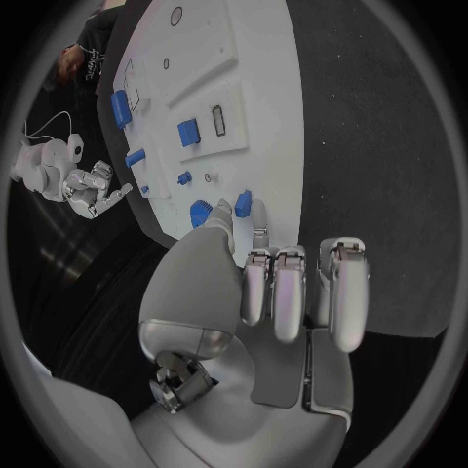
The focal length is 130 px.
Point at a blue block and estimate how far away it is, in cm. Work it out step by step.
Pixel: (189, 132)
Edges: (186, 121), (191, 143)
Size in the image = √((191 − 186)² + (143 − 121)²) = 23 px
Real size ≈ 2.1 cm
Distance = focal length × real size / size in the image = 130 × 2.1 / 23 = 11.9 cm
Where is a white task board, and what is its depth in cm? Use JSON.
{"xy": [253, 97], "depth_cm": 9.1}
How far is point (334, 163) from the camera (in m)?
0.09
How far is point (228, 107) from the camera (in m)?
0.10
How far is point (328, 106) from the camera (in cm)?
7.0
